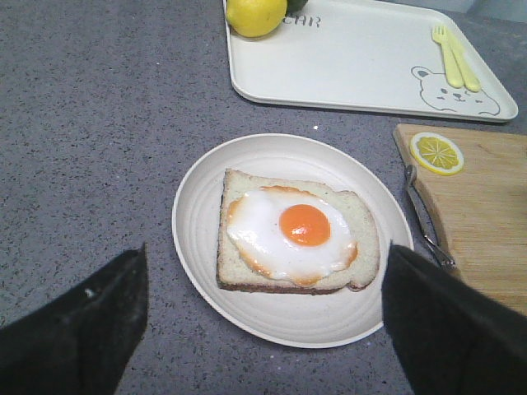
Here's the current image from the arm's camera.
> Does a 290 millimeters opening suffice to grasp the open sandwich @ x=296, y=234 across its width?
yes
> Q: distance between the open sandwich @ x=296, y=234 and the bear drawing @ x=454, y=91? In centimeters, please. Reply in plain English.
The distance from the open sandwich @ x=296, y=234 to the bear drawing @ x=454, y=91 is 35.6 centimeters.
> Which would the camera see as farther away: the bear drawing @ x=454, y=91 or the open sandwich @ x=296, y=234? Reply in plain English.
Between the bear drawing @ x=454, y=91 and the open sandwich @ x=296, y=234, the object deeper in the scene is the bear drawing.
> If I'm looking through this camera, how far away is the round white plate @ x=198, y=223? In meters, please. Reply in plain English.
The round white plate @ x=198, y=223 sits 0.328 meters from the camera.
